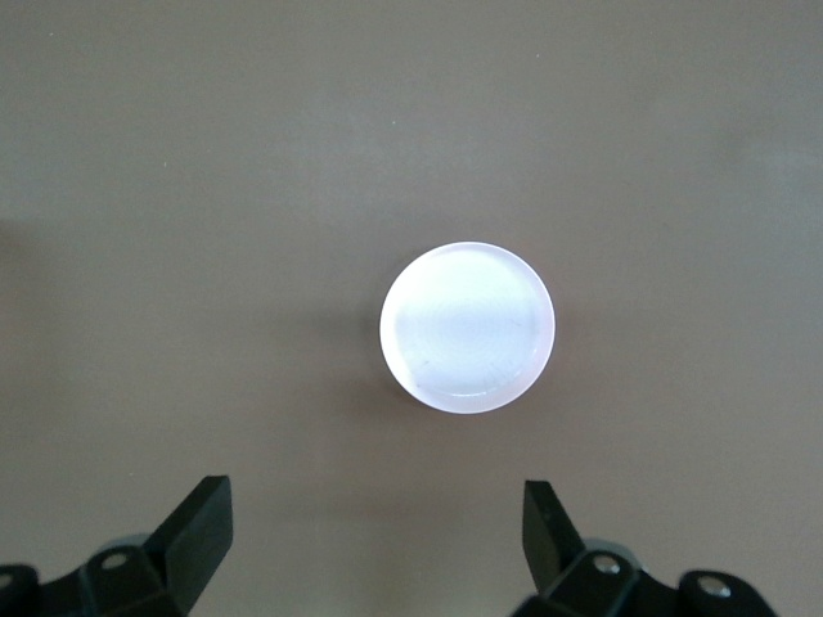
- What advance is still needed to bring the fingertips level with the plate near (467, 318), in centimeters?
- 38.1 centimeters
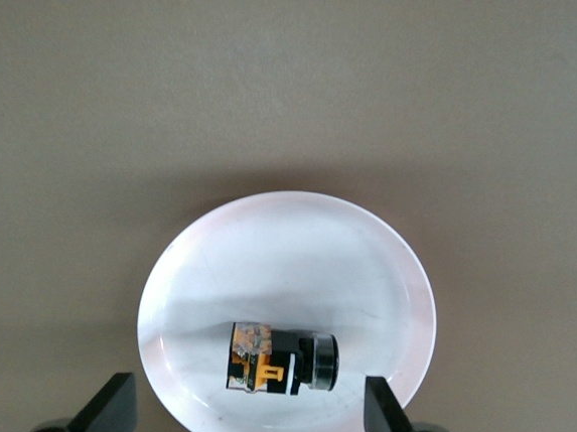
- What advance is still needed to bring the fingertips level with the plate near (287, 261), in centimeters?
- 8.7 centimeters
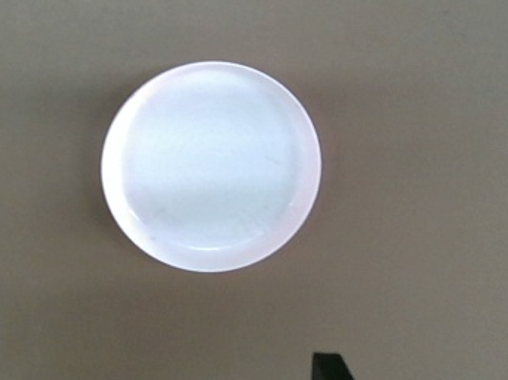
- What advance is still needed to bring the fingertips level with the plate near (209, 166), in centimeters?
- 34.1 centimeters
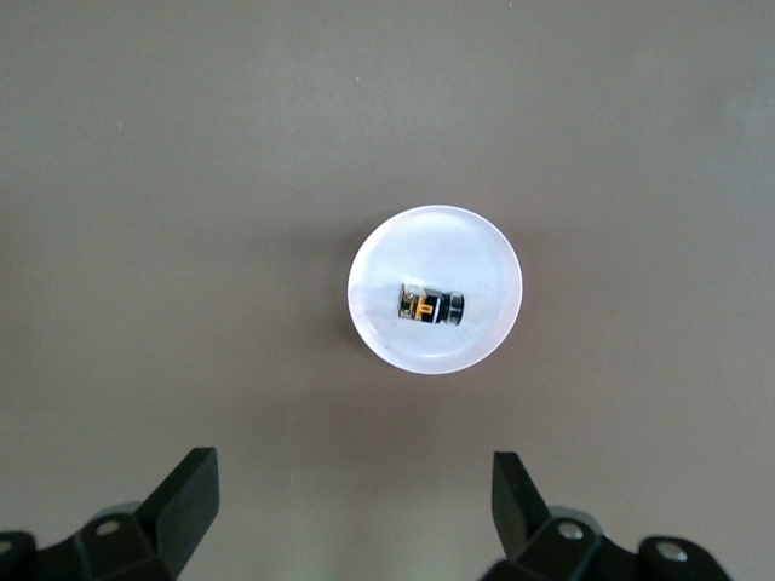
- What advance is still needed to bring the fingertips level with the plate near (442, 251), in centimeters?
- 34.7 centimeters
